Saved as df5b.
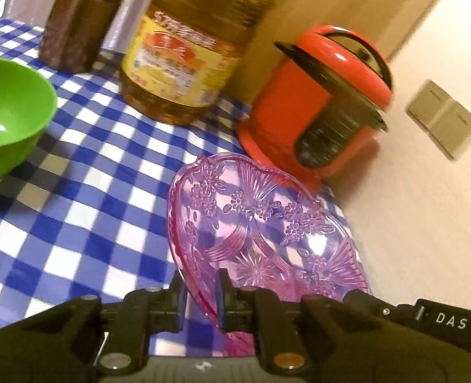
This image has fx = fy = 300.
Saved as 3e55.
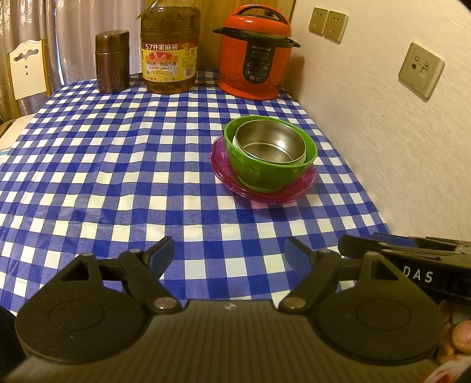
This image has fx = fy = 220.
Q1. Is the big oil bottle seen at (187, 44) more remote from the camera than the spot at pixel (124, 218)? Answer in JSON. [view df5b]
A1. {"answer": true}

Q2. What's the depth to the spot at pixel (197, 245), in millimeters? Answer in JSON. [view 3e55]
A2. {"answer_mm": 292}

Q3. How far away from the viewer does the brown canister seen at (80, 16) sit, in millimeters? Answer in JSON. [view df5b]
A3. {"answer_mm": 344}

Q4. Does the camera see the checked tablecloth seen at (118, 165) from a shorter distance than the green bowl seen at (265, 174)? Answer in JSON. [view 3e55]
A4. {"answer": false}

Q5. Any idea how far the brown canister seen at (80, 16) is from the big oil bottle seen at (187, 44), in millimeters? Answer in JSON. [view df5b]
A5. {"answer_mm": 182}

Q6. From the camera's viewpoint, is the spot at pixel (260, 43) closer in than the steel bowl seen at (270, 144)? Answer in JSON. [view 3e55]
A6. {"answer": false}

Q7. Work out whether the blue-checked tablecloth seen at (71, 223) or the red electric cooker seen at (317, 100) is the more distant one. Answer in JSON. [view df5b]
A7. {"answer": "red electric cooker"}

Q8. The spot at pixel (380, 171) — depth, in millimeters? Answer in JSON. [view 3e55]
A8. {"answer_mm": 378}

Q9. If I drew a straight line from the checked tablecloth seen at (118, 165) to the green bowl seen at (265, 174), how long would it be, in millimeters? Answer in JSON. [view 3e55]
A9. {"answer_mm": 269}

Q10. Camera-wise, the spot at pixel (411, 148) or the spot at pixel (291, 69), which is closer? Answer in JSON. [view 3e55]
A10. {"answer": "spot at pixel (411, 148)"}

